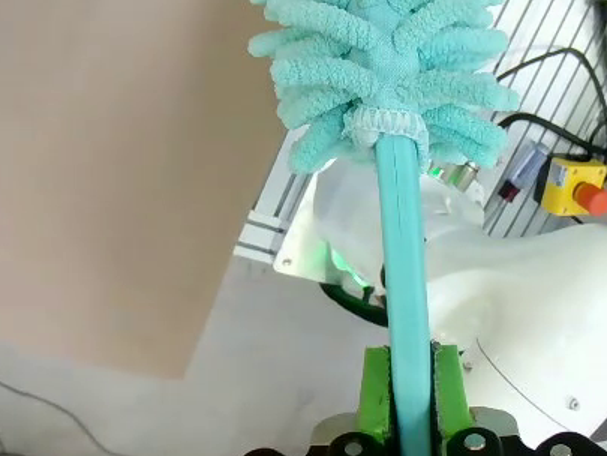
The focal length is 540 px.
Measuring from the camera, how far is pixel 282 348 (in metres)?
1.648

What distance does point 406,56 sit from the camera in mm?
120

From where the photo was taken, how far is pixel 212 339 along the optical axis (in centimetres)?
156.9

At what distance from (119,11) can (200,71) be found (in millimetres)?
78

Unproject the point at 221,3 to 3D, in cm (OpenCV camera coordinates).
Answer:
(-6.5, -16.5, 37.9)

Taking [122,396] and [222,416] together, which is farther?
[222,416]

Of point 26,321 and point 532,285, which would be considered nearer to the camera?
point 532,285

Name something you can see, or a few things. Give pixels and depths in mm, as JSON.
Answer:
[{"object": "turquoise duster", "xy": [381, 20], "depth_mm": 121}]

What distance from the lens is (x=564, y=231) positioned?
0.345 meters

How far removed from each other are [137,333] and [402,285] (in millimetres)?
412

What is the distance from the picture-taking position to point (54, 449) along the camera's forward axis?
1614mm

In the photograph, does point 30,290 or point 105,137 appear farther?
point 30,290

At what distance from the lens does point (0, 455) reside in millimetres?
1577

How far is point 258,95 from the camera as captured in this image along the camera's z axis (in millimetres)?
419

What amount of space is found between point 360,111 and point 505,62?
0.575 meters

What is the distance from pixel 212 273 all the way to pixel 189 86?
0.544 ft

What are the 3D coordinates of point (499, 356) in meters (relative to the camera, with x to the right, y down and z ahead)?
(0.125, 0.084, 0.329)

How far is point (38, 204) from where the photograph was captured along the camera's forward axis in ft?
1.336
